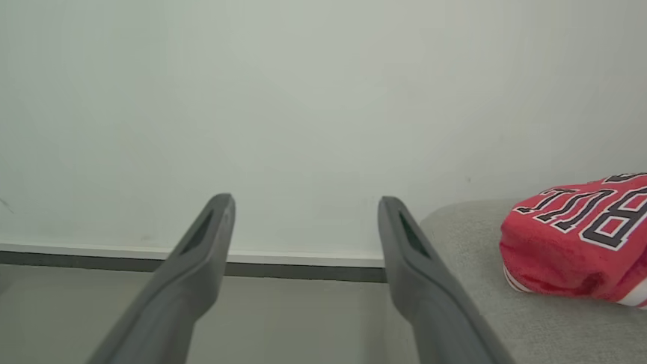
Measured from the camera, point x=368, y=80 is six hundred twenty-six millimetres away.
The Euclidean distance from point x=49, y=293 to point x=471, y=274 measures eight hundred eighty-five millimetres.
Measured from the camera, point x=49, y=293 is seven hundred eighty-six millimetres away.
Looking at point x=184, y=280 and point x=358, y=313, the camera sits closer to point x=184, y=280.
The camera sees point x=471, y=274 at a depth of three hundred fifty-five millimetres.
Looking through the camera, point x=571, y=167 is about six hundred sixty-five millimetres away.
